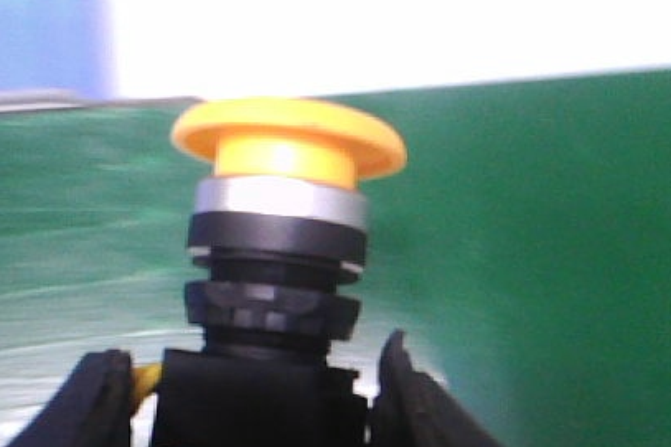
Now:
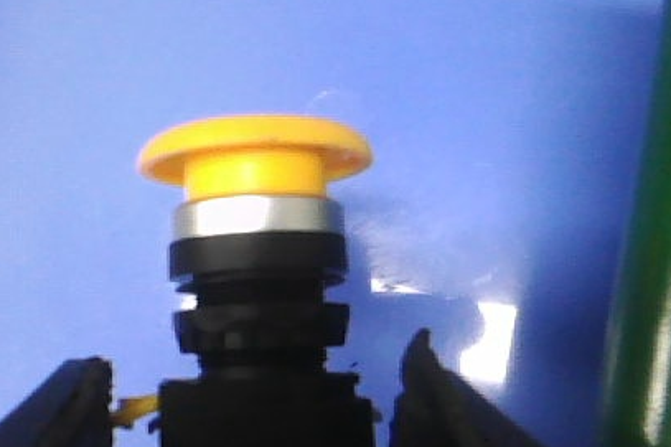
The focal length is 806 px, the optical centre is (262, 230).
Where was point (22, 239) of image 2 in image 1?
out of view
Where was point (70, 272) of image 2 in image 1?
out of view
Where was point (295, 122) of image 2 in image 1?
moved
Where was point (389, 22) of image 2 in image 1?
out of view
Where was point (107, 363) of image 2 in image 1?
on the gripper
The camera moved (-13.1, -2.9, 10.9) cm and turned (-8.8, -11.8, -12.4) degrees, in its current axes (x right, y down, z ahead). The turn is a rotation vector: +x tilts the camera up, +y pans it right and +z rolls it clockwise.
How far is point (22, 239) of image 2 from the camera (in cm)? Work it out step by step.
Same point in image 1: out of view, so can't triangulate
Estimated depth ≈ 20.4 cm
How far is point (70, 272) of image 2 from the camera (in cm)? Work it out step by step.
Same point in image 1: out of view, so can't triangulate
Estimated depth ≈ 20.1 cm
